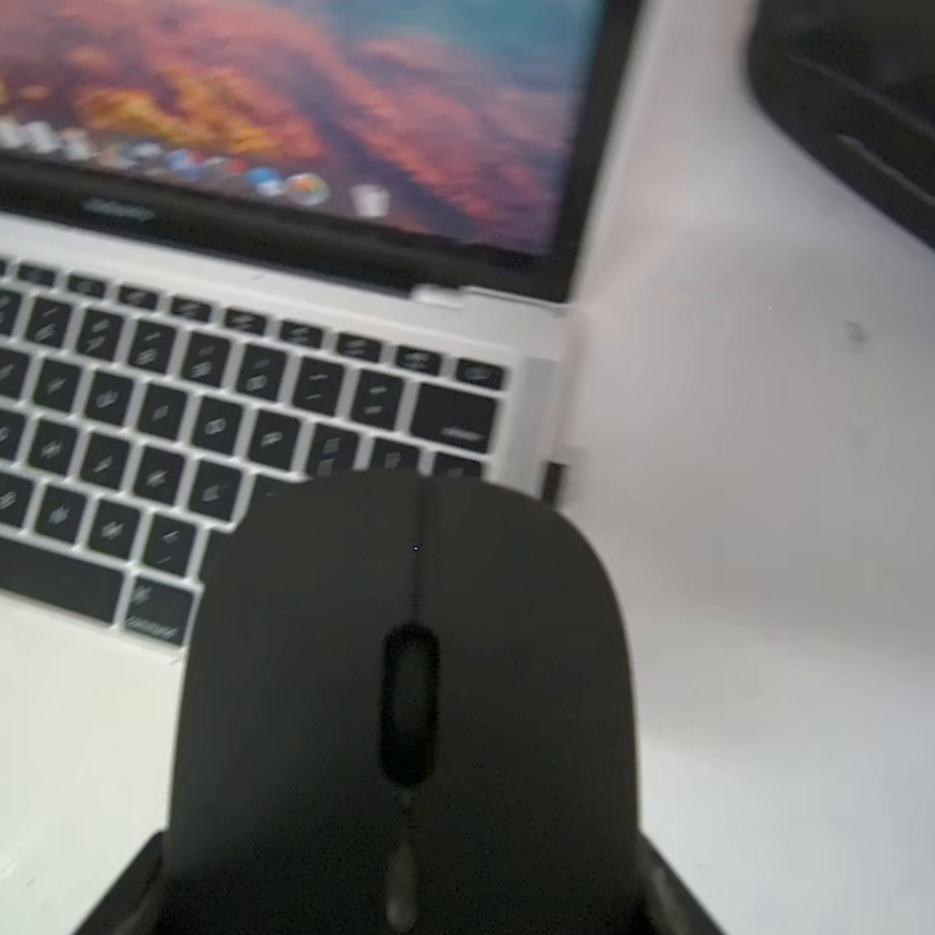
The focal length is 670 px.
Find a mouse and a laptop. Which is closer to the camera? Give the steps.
Mouse: pixel (400, 859), depth ≈ 7.0 cm
Laptop: pixel (150, 242), depth ≈ 22.5 cm
Comparison: 7.0 < 22.5
Closer to the camera: mouse
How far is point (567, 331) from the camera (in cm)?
20.4
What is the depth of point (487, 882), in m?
0.071
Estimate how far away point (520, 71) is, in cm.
14.4
